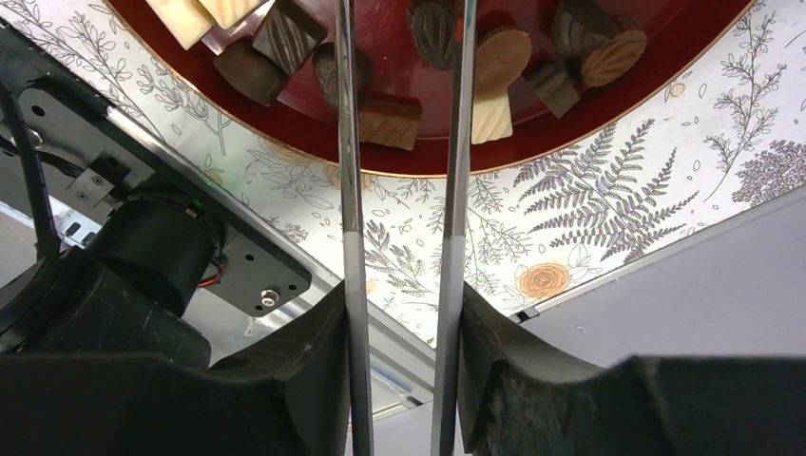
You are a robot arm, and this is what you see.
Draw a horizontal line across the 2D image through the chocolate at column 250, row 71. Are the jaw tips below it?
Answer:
yes
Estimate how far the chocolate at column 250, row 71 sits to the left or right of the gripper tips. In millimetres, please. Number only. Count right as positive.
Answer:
-72
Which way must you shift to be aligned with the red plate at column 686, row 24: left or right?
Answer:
right
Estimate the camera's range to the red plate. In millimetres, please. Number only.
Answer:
191
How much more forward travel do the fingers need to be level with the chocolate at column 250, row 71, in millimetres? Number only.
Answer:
98
